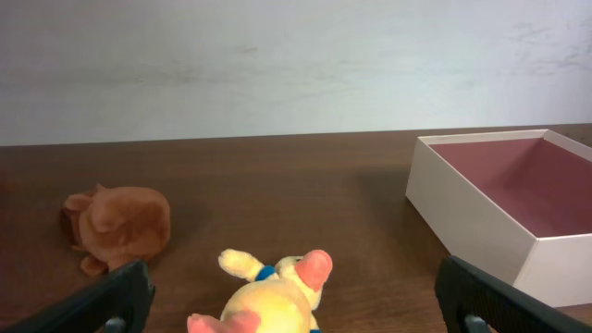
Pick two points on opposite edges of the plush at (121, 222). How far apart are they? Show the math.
True span ≈ 10.0 cm
Edges: (71, 237), (169, 208)
Apparent span = √((169 - 71)² + (237 - 208)²) = 102 px
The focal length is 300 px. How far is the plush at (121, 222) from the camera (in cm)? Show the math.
Distance = focal length × true span / apparent span = 300 × 10.0 / 102 = 29.4 cm
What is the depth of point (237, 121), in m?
0.586
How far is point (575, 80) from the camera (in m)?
0.618
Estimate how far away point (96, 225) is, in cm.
28.0
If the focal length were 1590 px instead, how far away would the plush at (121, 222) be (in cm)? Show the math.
Distance = focal length × true span / apparent span = 1590 × 10.0 / 102 = 155.9 cm
